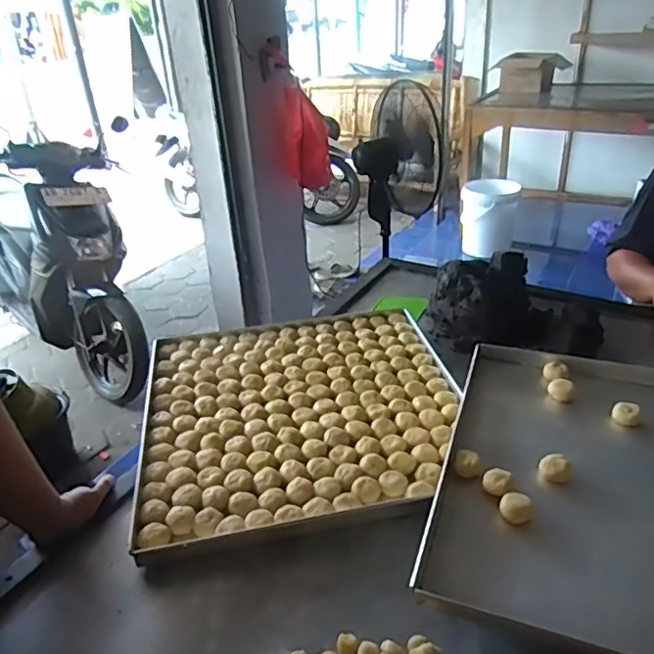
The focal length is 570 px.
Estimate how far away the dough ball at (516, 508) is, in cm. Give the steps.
Edge pixels: (499, 508), (533, 508)
True size ≈ 4.2 cm
Size in the image = 533 − 499 = 34 px
Depth = focal length × true size ÷ size in the image = 570 × 4.2 ÷ 34 = 70.4 cm
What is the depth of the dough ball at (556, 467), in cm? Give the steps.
Edge pixels: (537, 468), (571, 468)
True size ≈ 4.5 cm
Size in the image = 571 − 537 = 34 px
Depth = focal length × true size ÷ size in the image = 570 × 4.5 ÷ 34 = 75.4 cm
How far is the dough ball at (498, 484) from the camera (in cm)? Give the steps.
Edge pixels: (481, 482), (513, 482)
True size ≈ 4.1 cm
Size in the image = 513 − 481 = 32 px
Depth = focal length × true size ÷ size in the image = 570 × 4.1 ÷ 32 = 73.0 cm
